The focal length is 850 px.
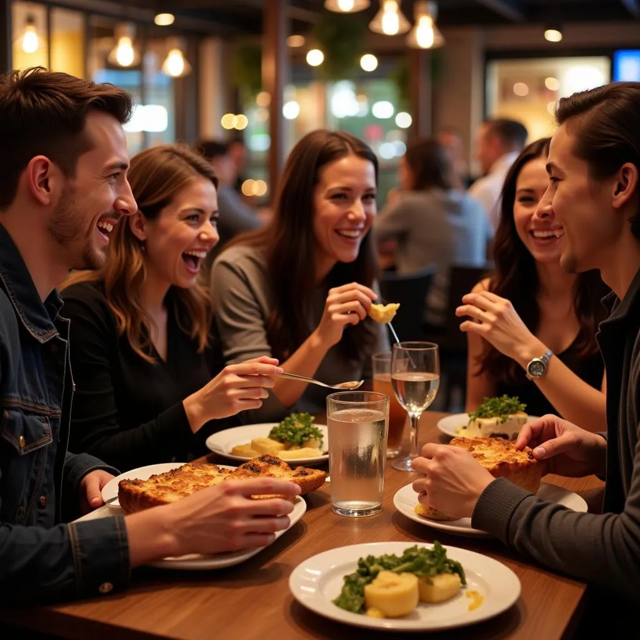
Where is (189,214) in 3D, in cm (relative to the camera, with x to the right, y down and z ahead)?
(-37, -30, 240)

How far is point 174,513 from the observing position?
1303 millimetres

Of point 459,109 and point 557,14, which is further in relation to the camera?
point 459,109

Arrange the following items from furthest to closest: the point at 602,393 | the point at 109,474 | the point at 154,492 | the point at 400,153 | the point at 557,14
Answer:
the point at 400,153 > the point at 557,14 > the point at 602,393 > the point at 109,474 > the point at 154,492

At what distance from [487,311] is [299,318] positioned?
733 millimetres

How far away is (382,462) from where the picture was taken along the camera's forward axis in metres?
1.60

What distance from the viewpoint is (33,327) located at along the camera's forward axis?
1510 mm

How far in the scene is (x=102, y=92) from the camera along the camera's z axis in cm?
158

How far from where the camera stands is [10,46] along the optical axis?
6484 millimetres

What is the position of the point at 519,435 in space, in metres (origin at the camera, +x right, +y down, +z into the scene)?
(0.41, 0.24, 1.73)

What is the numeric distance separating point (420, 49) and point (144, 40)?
3472mm

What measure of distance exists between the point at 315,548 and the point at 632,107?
949 millimetres

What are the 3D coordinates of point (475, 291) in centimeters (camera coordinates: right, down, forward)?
(49, -9, 266)

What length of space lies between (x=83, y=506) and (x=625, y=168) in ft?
4.00

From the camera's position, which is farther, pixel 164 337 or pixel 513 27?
pixel 513 27

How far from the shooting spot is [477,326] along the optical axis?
2.16m

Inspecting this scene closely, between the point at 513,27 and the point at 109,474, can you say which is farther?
the point at 513,27

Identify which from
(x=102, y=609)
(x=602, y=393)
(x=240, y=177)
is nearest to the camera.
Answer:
(x=102, y=609)

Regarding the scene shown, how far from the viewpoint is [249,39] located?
39.3 feet

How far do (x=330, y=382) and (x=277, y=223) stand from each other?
557 mm

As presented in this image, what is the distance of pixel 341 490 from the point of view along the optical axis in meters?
1.60

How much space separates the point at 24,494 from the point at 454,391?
4.99 m

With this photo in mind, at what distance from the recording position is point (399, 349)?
1918 millimetres
